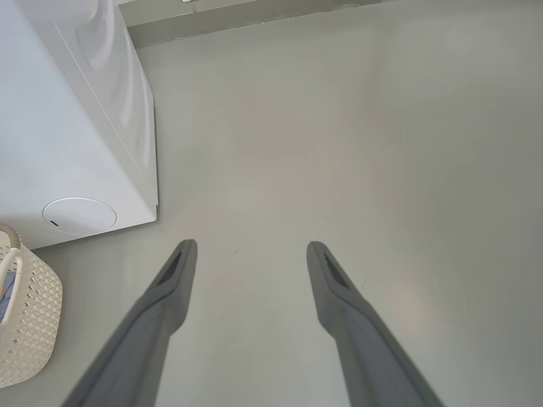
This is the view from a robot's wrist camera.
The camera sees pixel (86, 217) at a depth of 43.0 cm.
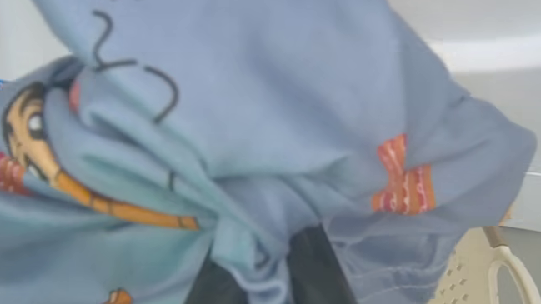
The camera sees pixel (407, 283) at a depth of 11.7 cm.
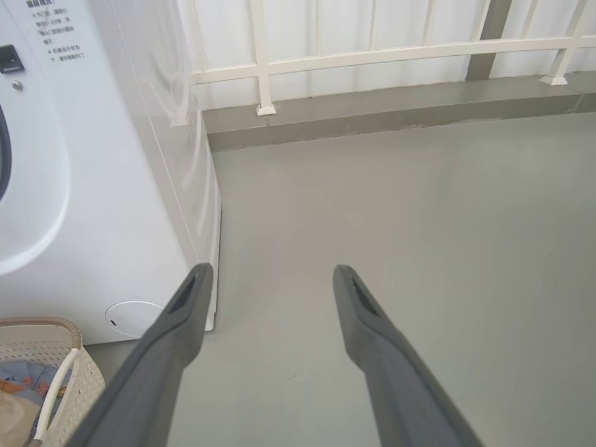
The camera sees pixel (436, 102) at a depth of 106.0 cm.
